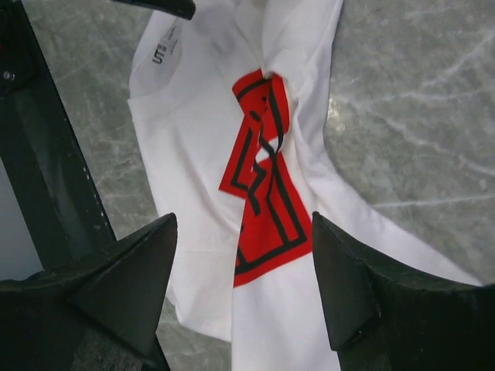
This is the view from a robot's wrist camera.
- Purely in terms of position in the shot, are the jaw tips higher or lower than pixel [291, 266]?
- Higher
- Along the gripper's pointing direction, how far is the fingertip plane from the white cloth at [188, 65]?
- 0.251 m
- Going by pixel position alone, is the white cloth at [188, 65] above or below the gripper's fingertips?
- Above
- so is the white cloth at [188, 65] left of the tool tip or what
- Yes
